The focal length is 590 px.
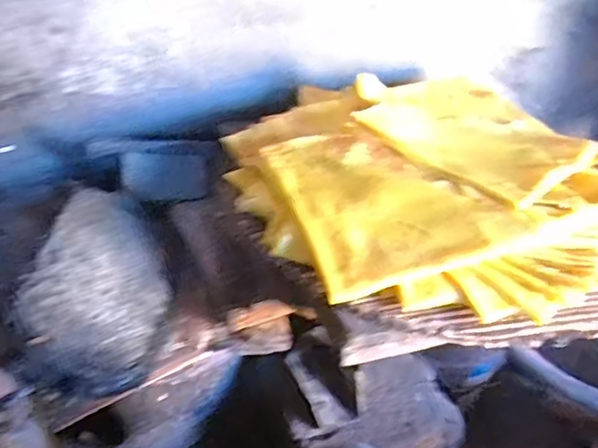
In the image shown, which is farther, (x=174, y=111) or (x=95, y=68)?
(x=174, y=111)

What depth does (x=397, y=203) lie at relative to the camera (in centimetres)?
64.6

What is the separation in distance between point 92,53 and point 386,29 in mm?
465

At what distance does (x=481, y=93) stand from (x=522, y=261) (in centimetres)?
38.6

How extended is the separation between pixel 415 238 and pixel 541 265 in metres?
0.134

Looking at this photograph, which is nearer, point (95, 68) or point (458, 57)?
point (95, 68)

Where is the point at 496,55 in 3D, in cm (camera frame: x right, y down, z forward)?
(37.2, -31.8, 109.2)

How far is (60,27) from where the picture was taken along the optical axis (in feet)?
2.586

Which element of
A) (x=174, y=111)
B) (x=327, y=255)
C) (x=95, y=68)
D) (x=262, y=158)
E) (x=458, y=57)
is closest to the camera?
(x=327, y=255)

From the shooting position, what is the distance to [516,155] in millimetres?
795

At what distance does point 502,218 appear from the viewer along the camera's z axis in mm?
621

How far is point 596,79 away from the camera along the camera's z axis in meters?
1.190

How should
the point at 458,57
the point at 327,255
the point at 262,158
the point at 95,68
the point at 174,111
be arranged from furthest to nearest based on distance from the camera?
1. the point at 458,57
2. the point at 174,111
3. the point at 95,68
4. the point at 262,158
5. the point at 327,255

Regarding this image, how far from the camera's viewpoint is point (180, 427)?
2.720ft

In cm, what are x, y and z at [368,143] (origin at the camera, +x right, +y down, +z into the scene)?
(8.7, -9.9, 72.2)

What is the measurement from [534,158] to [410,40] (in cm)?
34.2

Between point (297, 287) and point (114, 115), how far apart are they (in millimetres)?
432

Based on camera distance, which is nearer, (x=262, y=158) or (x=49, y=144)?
(x=262, y=158)

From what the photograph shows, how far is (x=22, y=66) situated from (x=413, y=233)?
0.566 metres

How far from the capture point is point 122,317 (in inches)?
25.43

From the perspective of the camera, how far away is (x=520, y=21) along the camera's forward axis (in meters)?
1.072

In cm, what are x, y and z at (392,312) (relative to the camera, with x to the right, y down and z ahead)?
(9.1, 8.7, 56.9)

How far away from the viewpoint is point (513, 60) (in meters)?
1.123
